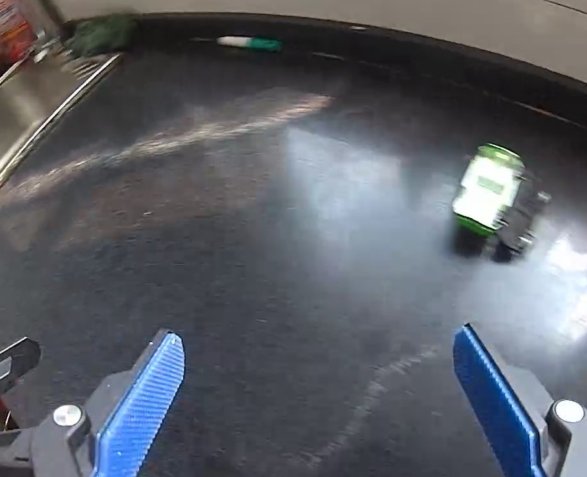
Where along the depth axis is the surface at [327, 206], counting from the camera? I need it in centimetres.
About 31.6 centimetres.
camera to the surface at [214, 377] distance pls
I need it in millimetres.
Close to 261 millimetres.
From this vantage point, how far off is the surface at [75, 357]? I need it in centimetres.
The camera is 29.2 centimetres from the surface at [75, 357].
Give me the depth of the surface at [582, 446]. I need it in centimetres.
5.5 centimetres.
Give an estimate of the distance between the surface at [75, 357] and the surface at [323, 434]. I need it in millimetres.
Straight line: 217 millimetres.
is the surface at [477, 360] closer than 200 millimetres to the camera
yes
